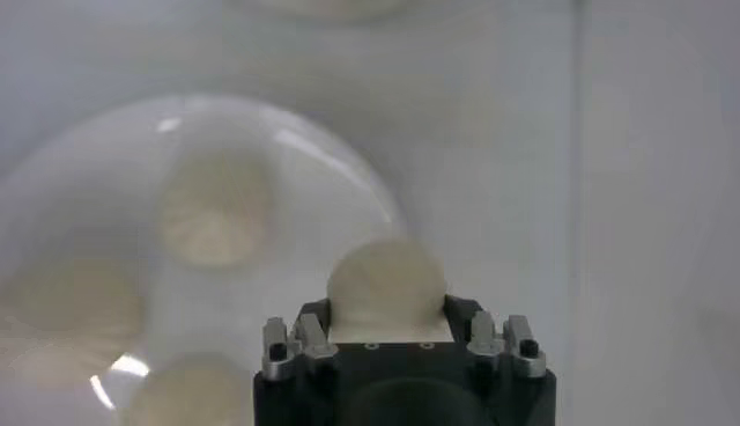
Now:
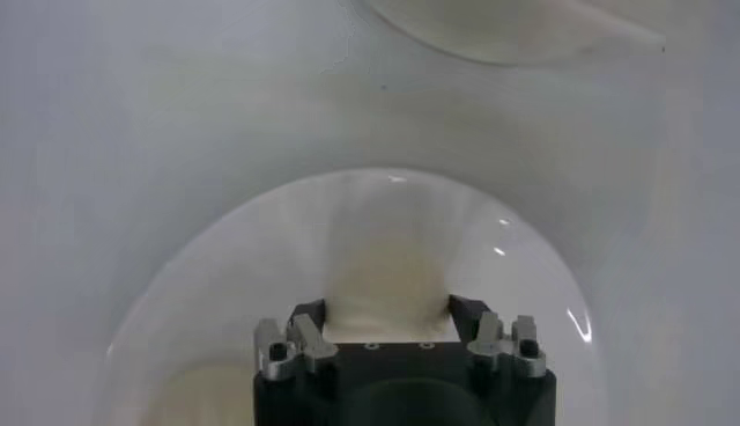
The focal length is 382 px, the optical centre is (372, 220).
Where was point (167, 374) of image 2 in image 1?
[20, 268]
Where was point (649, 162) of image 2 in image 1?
[451, 109]
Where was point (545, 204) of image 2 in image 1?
[364, 139]
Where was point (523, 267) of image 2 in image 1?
[338, 182]
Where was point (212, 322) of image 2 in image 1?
[64, 224]
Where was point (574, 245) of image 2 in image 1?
[391, 172]
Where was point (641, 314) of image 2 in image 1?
[451, 227]
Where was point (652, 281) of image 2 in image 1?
[459, 202]
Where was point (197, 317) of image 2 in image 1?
[48, 219]
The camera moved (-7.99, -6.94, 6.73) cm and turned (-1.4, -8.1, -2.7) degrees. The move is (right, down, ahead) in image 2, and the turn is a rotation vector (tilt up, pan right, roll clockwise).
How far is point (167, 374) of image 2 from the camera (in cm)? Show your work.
Match in image 1: (20, 268)
Lens distortion: small
Without the rotation = (20, 268) rotated by (1.4, 8.1, 2.7) degrees = (108, 240)
Parallax in y = 240 - 374 = -134 px
Pixels from centre = 240 - 220 = 20 px
Depth = (focal length * move down - pixels from centre * move ahead) / parallax = (382 * (-6.94) - 20 * 6.73) / (-134) = (-2651.08 - 134.6) / (-134) = -2785.68 / (-134) = 20.8 cm
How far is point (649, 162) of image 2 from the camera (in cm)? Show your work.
Match in image 1: (451, 109)
Lens distortion: small
Without the rotation = (451, 109) rotated by (1.4, 8.1, 2.7) degrees = (516, 99)
Parallax in x = 516 - 649 = -133 px
Pixels from centre = 516 - 372 = 144 px
Depth = (focal length * move right - pixels from centre * move ahead) / parallax = (382 * (-7.99) - 144 * 6.73) / (-133) = (-3052.18 - 969.12) / (-133) = -4021.3 / (-133) = 30.2 cm
